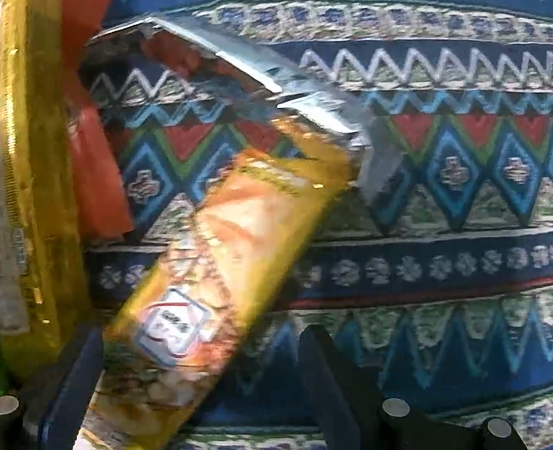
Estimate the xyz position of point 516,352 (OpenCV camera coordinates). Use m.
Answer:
(0.112, 0.054, 0.141)

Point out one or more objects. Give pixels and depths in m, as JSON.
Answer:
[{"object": "silver pack", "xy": [277, 85], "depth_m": 0.137}, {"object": "yellow-orange pack", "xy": [209, 283], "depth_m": 0.121}, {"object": "gold pack", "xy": [18, 147], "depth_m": 0.109}, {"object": "cloth", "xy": [492, 209], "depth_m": 0.157}]

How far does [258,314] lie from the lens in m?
0.122

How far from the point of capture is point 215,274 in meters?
0.122

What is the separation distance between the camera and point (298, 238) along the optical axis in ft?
0.416

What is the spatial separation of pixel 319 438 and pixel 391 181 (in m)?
0.111

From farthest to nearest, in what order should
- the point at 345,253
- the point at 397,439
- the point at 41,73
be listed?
the point at 345,253 → the point at 41,73 → the point at 397,439

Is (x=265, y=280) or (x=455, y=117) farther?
(x=455, y=117)

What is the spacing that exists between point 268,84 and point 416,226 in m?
0.085

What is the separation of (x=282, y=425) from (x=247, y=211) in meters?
0.084

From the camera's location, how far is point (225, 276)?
0.121 meters

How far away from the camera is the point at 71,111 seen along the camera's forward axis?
0.468 ft

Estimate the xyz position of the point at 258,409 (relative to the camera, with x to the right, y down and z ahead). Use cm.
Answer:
(-0.5, 7.2, 13.8)

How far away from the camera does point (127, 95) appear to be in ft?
0.564

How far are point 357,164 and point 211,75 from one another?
2.91 inches

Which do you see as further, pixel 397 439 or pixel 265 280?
pixel 265 280

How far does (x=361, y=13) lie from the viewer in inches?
6.95

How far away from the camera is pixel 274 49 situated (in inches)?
6.85
